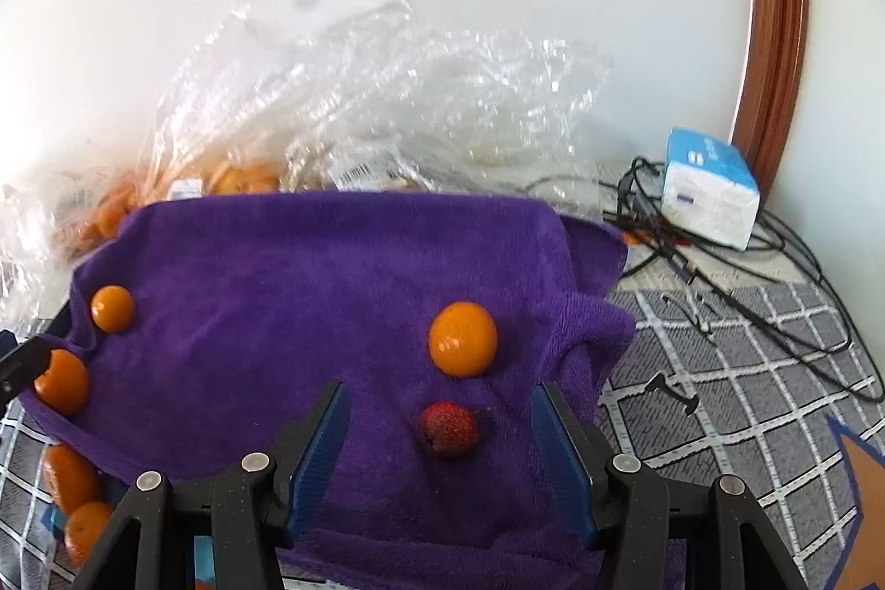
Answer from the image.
| the small red fruit at (x=447, y=428) - width (millimetres) | 21 |
| true distance the small red fruit at (x=447, y=428) to the grey checked cloth at (x=742, y=365) (millimetres) | 180 |
